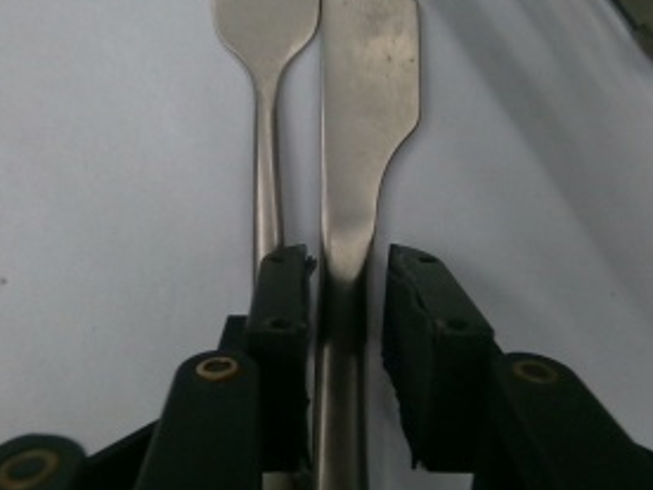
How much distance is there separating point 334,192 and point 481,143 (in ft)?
0.109

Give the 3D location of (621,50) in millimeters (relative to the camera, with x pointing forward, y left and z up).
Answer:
(112, -62, 41)

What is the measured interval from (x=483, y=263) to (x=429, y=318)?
4.5 centimetres

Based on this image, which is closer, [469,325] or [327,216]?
[469,325]

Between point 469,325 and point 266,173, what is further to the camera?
point 266,173

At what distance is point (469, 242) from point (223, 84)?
6.3 cm

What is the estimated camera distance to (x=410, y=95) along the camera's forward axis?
10.9cm

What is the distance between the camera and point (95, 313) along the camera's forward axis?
0.111 meters

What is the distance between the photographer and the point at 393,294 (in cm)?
8.9

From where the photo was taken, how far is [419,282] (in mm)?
82

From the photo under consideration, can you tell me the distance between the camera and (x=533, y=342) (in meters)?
0.116

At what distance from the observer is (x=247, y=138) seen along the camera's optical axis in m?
0.110

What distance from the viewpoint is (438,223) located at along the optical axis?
113 mm

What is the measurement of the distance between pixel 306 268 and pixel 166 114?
0.046 m

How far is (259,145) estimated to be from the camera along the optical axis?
10.9 cm

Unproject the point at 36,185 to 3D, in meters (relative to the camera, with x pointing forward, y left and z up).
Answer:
(0.109, 0.064, 0.013)

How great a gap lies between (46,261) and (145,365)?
3.2cm

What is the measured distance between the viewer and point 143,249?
4.36 inches

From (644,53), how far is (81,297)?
132 millimetres

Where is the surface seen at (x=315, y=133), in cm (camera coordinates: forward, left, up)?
(10.9, 0.2, 2.3)
